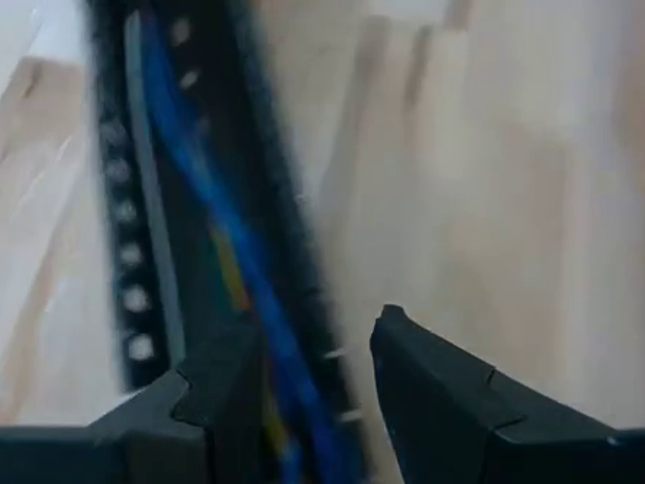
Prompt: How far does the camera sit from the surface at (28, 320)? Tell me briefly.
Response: The camera sees the surface at (28, 320) at a depth of 143 mm.

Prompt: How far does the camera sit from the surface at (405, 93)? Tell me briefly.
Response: The camera sees the surface at (405, 93) at a depth of 187 mm.

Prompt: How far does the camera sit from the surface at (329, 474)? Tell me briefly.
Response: The camera sees the surface at (329, 474) at a depth of 136 mm.

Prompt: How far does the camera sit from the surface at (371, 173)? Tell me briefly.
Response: The camera sees the surface at (371, 173) at a depth of 173 mm.

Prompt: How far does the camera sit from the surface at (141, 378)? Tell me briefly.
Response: The camera sees the surface at (141, 378) at a depth of 140 mm.

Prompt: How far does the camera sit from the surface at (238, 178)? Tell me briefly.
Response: The camera sees the surface at (238, 178) at a depth of 164 mm.

